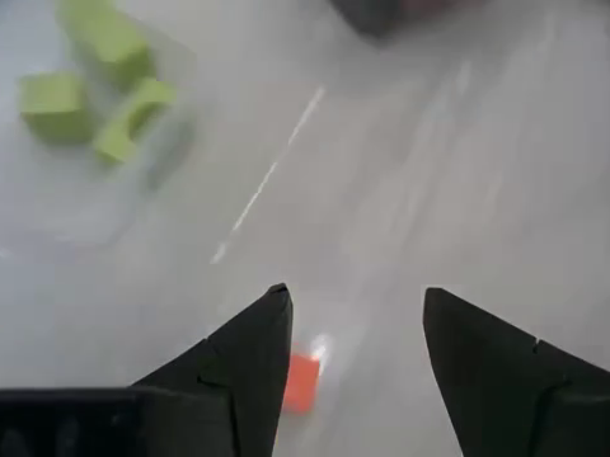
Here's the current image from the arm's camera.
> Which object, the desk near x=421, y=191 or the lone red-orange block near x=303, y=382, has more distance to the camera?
the desk
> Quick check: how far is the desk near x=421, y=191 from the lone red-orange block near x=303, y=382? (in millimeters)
176 millimetres
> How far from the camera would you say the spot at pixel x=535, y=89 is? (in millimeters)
380 millimetres
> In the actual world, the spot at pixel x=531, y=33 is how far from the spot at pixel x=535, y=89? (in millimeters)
69 millimetres
